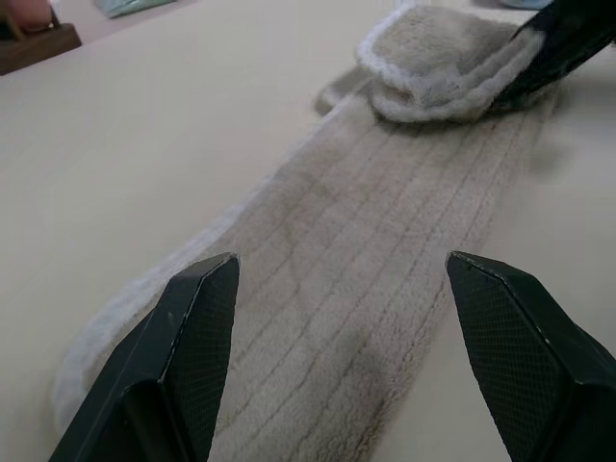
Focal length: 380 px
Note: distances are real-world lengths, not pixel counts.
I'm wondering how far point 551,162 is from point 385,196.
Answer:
9.4 centimeters
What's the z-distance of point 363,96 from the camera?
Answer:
23.9 centimeters
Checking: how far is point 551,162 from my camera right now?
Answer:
19.7 centimeters
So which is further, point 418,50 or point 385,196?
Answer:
point 418,50
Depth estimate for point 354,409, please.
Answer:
11.8 centimeters
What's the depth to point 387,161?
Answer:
20.1 centimeters
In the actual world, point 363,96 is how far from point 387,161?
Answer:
6.1 centimeters
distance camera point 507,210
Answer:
17.6 centimeters
